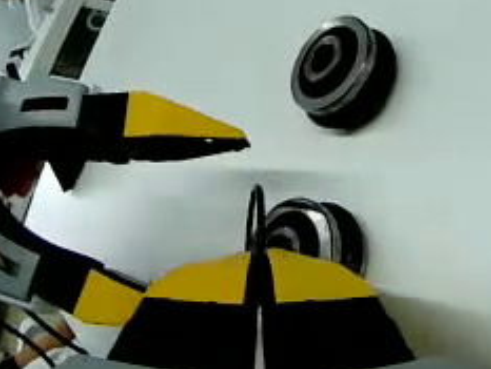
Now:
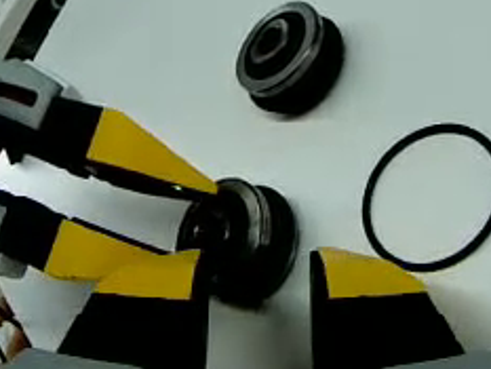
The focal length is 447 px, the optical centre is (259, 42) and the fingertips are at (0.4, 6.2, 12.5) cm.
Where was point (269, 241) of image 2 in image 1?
[340, 257]
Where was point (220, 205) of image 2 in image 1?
[287, 224]
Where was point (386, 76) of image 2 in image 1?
[442, 84]
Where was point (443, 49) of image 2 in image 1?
out of view
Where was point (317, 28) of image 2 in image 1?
[369, 41]
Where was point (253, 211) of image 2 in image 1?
[322, 230]
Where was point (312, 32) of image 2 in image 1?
[365, 46]
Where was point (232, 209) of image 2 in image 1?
[300, 228]
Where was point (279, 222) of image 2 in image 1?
[348, 238]
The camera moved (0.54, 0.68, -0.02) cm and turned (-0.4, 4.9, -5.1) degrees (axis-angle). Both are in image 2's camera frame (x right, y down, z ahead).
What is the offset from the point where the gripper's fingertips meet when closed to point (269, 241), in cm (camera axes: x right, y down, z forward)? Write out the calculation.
Match in image 1: (340, 257)
Lens distortion: too large to triangulate
Estimated depth ≈ 12.7 cm
Right of the camera ≈ 0.3 cm
Down from the camera ≈ 6.1 cm
From the fingertips = (right, down, depth) - fingertips = (0.3, 6.1, 12.7) - (0.4, 6.2, 12.5) = (-0.1, -0.1, 0.2) cm
Between the fingers? yes
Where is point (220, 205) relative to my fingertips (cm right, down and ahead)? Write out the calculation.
Match in image 1: (287, 224)
Lens distortion: too large to triangulate
Estimated depth ≈ 14.1 cm
Right of the camera ≈ -1.3 cm
Down from the camera ≈ 5.4 cm
From the fingertips = (right, down, depth) - fingertips = (-1.3, 5.4, 14.1) - (0.4, 6.2, 12.5) = (-1.7, -0.8, 1.6) cm
Between the fingers? no
